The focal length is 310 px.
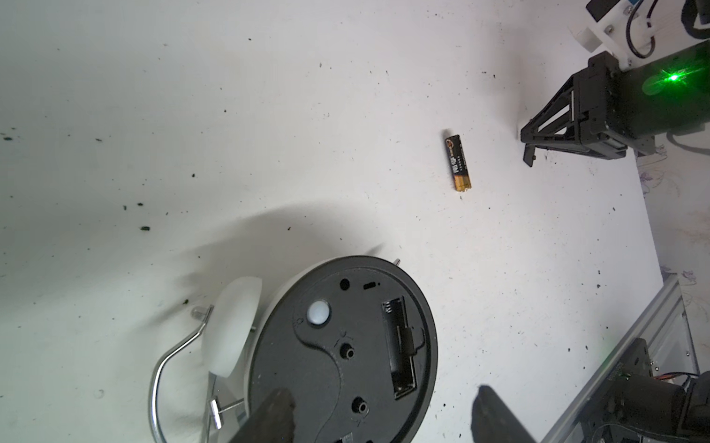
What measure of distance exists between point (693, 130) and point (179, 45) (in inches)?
14.64

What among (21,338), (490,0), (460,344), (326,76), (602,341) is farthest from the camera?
(602,341)

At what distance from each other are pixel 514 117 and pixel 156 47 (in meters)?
0.343

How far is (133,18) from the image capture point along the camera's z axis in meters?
0.194

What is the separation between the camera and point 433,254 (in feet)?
0.915

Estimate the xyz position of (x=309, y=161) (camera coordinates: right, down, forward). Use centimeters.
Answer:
(-3.2, -4.1, 23.4)

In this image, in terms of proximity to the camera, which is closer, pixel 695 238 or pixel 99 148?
pixel 99 148

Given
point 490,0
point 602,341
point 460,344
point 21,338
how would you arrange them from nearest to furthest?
point 21,338 → point 460,344 → point 490,0 → point 602,341

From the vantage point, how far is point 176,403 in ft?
0.606

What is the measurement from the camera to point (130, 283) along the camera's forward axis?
0.594ft

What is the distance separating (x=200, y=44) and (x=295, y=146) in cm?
8.0

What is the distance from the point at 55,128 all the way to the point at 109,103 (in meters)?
0.026

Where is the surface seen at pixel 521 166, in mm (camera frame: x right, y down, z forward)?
(196, -61, 353)

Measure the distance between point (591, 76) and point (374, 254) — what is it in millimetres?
247

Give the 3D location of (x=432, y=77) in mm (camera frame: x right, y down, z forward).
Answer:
(76, -130, 298)

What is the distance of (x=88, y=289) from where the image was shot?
0.568 ft

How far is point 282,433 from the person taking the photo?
82 millimetres

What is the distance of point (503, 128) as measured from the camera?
1.130ft

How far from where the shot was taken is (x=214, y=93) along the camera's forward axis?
209mm

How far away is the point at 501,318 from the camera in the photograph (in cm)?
31.3

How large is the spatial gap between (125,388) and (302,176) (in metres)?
0.149

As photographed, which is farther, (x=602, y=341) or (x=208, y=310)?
(x=602, y=341)

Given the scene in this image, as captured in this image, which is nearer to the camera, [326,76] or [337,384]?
[337,384]
